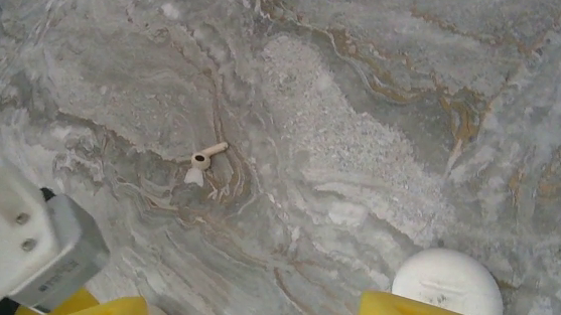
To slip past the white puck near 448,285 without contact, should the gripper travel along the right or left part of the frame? Left.
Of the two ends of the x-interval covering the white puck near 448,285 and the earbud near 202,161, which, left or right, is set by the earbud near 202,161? Left.
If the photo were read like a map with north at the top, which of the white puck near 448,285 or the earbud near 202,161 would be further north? The earbud.
